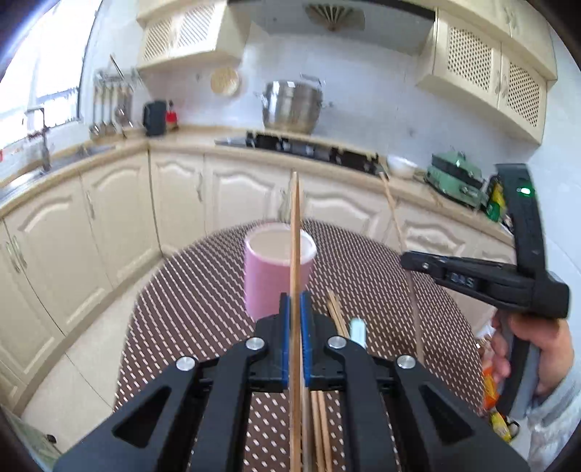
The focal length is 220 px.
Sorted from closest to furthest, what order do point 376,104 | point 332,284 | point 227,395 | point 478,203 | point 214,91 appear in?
point 227,395 < point 332,284 < point 478,203 < point 376,104 < point 214,91

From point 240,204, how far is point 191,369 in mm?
936

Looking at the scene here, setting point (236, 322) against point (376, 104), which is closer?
point (236, 322)

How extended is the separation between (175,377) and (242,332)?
0.731 ft

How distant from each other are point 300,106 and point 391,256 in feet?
2.592

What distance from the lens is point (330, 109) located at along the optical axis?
1.133 metres

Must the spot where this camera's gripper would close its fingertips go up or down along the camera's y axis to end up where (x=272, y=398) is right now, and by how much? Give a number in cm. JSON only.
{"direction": "down", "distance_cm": 13.4}

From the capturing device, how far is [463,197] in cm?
74.3

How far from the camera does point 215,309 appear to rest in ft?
0.962

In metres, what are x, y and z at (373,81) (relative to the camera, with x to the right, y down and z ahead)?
(0.462, -0.922, 0.967)

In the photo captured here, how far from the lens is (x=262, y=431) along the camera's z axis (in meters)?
0.165

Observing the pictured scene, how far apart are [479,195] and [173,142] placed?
1.465m

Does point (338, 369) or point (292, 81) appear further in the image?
point (292, 81)

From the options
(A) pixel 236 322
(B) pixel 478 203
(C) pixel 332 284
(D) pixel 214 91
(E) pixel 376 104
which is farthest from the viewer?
(D) pixel 214 91

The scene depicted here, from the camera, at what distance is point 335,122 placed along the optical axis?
1.165 m

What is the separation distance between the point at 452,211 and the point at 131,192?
147.5cm

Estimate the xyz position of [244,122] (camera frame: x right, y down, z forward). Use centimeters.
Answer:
(-32.3, -80.5, 131.2)

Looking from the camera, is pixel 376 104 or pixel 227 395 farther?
pixel 376 104

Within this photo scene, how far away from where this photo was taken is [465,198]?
29.08 inches

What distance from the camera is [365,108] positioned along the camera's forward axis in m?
1.068

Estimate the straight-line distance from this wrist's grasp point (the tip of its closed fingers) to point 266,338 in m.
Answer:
0.045

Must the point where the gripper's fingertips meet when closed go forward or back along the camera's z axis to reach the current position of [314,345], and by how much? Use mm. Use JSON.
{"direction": "back", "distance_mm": 47}

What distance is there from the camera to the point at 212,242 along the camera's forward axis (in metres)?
0.424

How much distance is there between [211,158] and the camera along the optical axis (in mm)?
880

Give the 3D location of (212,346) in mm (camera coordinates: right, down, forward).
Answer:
(-98, 127, 242)

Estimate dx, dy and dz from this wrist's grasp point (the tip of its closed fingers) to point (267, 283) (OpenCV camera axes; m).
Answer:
(-0.029, 0.012, 0.125)

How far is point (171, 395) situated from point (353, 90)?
1406 millimetres
